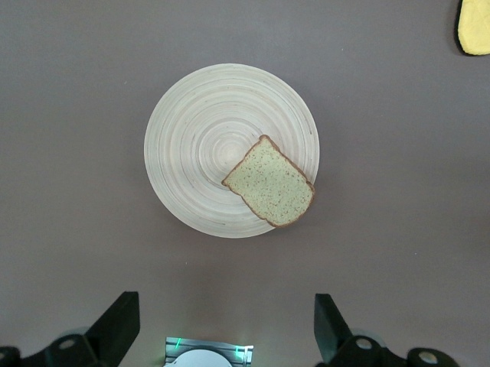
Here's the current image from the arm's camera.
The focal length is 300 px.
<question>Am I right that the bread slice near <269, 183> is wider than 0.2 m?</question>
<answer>no</answer>
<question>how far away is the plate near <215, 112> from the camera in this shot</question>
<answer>0.510 m or so.</answer>
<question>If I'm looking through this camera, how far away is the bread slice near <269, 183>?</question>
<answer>Estimated at 0.513 m.</answer>
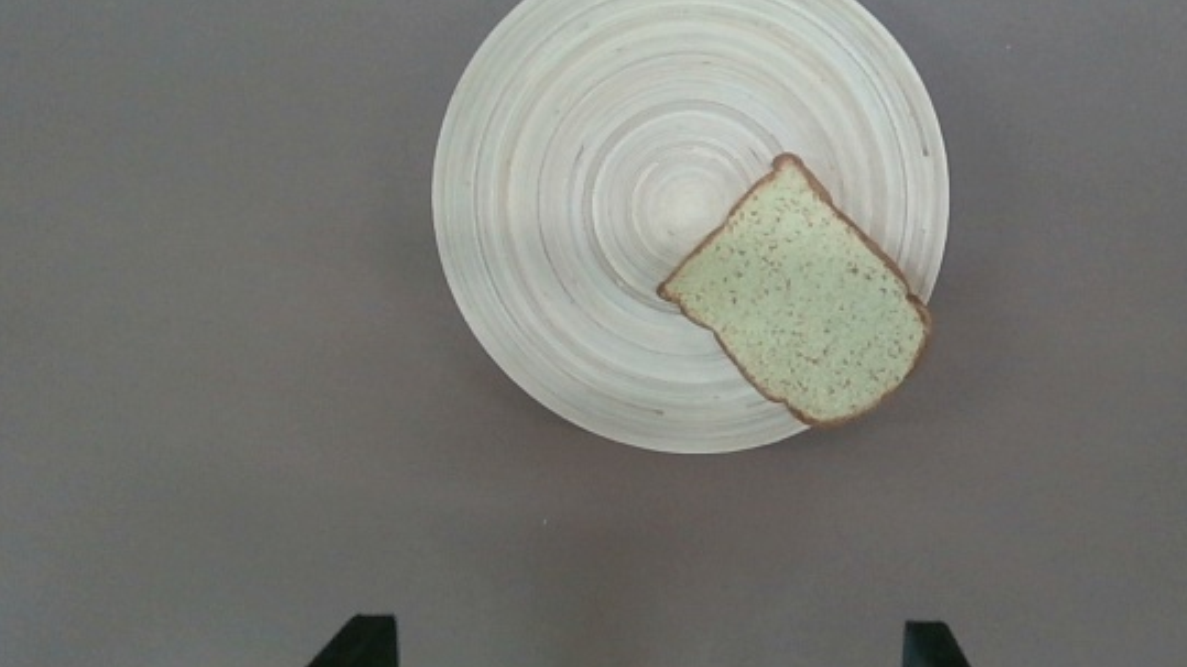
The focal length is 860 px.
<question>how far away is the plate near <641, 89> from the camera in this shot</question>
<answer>0.499 m or so.</answer>
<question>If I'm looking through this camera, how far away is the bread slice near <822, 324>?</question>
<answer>Estimated at 0.502 m.</answer>
